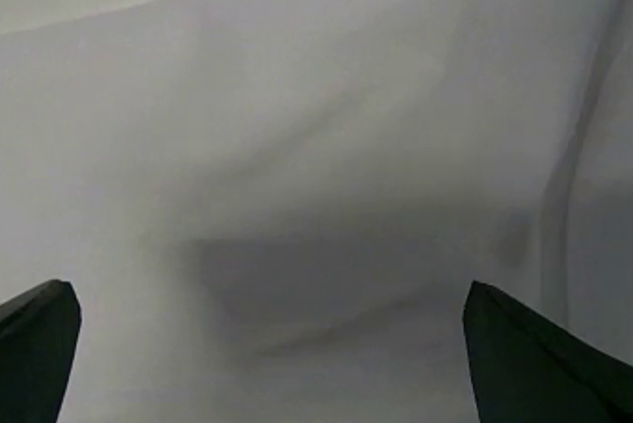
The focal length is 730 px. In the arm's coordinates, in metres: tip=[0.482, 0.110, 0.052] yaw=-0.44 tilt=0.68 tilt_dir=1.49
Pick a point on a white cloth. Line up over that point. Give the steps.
White cloth: at (272, 176)
Spot straight below the gripper: (314, 252)
Gap right in the image ≈ -0.010 m
Gap up in the image ≈ 0.019 m
Image right, in the arm's axes = (cos(yaw), sin(yaw)) = (cos(-0.44), sin(-0.44)) = (0.905, -0.426)
Image up, in the arm's axes = (-sin(yaw), cos(yaw)) = (0.426, 0.905)
Move = gap right × image right + gap up × image up = -0.010 × (0.905, -0.426) + 0.019 × (0.426, 0.905) = (-0.001, 0.021) m
Target = tip + move = (0.482, 0.110) + (-0.001, 0.021) = (0.481, 0.131) m
Length of the move = √((-0.001)² + 0.021²) = 0.021 m
Lined up before moving (within 0.02 m)? 0.021 ≥ 0.02, so no
